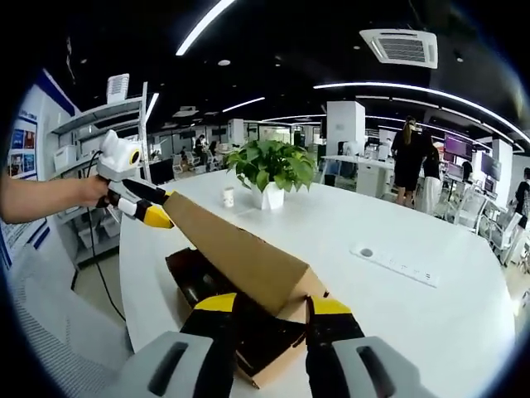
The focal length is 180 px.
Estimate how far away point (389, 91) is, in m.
3.114
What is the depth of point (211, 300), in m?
0.093
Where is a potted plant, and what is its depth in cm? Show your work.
Location: (275, 166)
Opposite edges: (256, 141), (287, 191)
Span in pixels = sqrt((287 - 256)^2 + (191 - 141)^2) = 59 px
Physical span ≈ 22.8 cm
Depth = focal length * physical span / span in pixels = 180 * 22.8 / 59 = 69.6 cm
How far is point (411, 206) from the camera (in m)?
2.122
